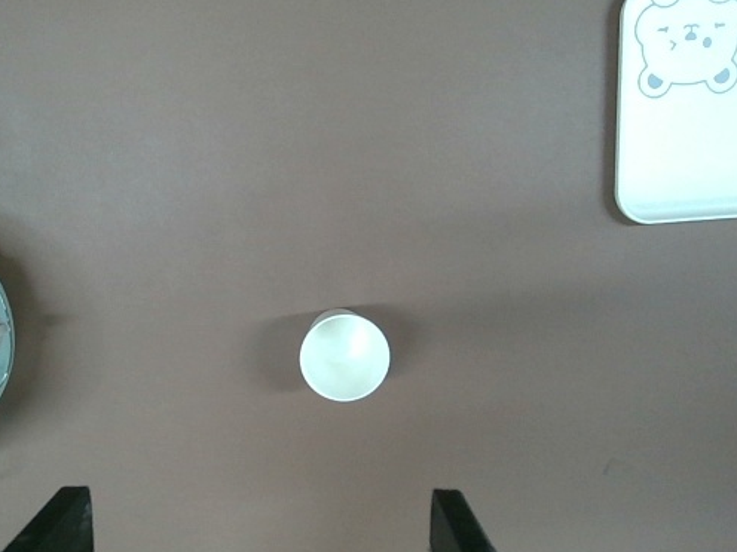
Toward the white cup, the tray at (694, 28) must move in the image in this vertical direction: down.
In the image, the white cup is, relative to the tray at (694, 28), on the left.
